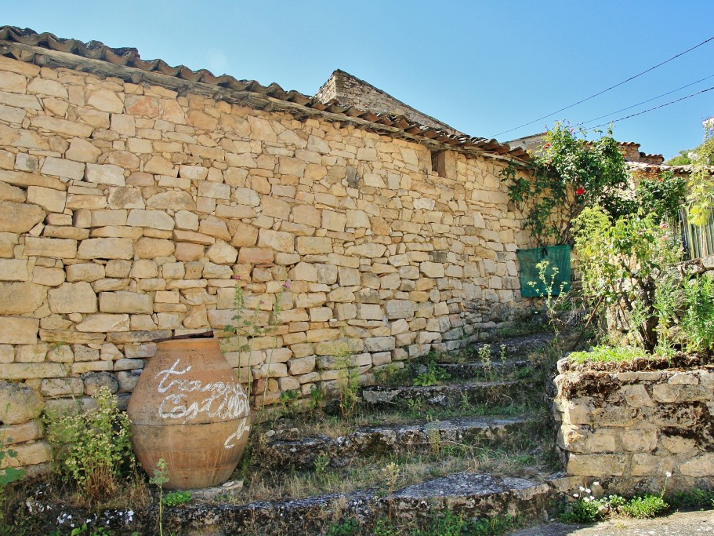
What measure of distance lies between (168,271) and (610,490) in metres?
3.91

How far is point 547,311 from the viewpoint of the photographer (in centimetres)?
712

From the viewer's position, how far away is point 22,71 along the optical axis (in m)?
4.50

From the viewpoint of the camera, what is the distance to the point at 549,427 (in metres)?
4.46

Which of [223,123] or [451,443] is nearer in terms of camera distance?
[451,443]

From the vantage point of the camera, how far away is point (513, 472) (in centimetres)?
397

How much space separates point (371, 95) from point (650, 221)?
6.85 meters

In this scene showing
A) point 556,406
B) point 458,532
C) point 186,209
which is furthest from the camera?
point 186,209

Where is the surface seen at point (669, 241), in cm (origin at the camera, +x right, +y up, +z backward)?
(284, 24, -490)

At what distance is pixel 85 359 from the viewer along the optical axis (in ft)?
14.4

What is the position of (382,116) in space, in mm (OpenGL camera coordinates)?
(299, 1742, -6261)

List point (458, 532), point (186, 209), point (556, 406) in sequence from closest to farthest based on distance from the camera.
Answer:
point (458, 532), point (556, 406), point (186, 209)

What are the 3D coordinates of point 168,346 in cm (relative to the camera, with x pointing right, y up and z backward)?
(-146, -61, -424)

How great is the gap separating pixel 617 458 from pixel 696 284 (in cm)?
148

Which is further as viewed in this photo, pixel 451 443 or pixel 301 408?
pixel 301 408

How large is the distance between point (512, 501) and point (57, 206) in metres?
4.14

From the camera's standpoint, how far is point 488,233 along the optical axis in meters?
7.41

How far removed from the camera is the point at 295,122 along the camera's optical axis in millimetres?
5837

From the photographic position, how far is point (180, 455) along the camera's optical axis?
3877 mm

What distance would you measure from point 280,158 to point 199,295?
1672 millimetres

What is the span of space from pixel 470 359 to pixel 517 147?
3.19 meters

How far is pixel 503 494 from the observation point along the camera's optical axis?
363 cm

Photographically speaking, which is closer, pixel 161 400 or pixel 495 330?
pixel 161 400
